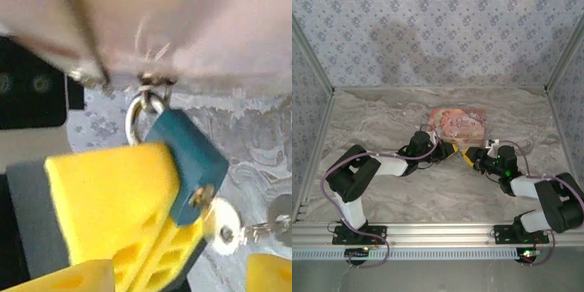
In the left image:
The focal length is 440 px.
- Could you work out the distance between the small teal padlock near column 187, row 156 and the spot at column 49, row 171, in mm?
- Roughly 41 mm in a straight line.
- i need the depth for the silver key near column 221, row 229
[mm]
- I'd say 114 mm.
- Based on this photo, what's the distance between the silver key near column 221, row 229 and the spot at column 50, row 100, in mm?
- About 104 mm apart.
- Depth estimate for the small teal padlock near column 187, row 156, please. [mm]
- Looks like 118 mm.
- Work out how far the spot at column 285, row 178 is from the spot at column 203, row 150. [mm]
- I'd say 147 mm.
- Find the distance between the spot at column 45, row 142 and the spot at column 9, row 136. [mm]
- 14 mm
